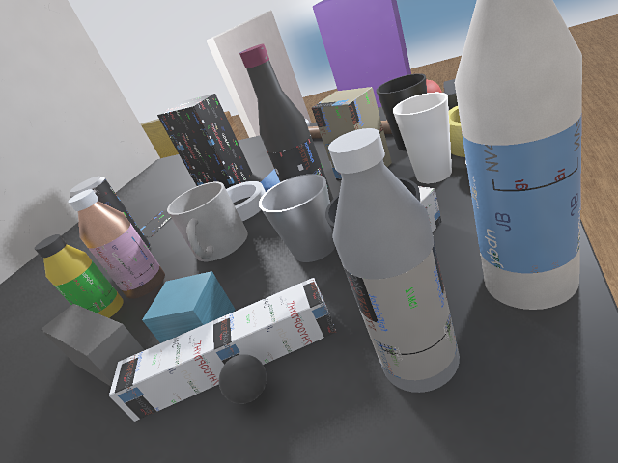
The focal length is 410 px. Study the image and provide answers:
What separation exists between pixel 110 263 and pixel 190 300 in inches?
7.42

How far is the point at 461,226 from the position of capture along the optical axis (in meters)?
0.447

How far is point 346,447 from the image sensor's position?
287 millimetres

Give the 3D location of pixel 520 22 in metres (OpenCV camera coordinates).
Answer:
(0.121, -0.119, 0.224)

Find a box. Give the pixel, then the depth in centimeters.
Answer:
(206,141), 72.5 centimeters

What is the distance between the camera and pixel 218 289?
1.449 ft

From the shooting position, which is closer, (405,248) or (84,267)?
(405,248)

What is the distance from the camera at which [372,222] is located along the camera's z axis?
23.1 cm

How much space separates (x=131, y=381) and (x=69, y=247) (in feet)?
0.772

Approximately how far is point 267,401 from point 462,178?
0.368 metres

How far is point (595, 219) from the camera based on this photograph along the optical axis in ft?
5.509

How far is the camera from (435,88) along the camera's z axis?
2.361 feet

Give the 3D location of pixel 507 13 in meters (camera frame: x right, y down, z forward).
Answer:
(0.114, -0.125, 0.226)

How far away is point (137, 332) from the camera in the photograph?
0.495m

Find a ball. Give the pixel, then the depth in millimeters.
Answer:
(242, 379), 330 millimeters

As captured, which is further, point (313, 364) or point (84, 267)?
point (84, 267)

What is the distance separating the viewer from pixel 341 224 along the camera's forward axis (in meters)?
0.246

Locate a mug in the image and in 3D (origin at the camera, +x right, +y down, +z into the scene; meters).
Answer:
(209, 221), at (-0.131, -0.013, 0.546)

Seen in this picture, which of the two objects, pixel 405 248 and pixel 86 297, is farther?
pixel 86 297

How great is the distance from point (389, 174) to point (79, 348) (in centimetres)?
34.3
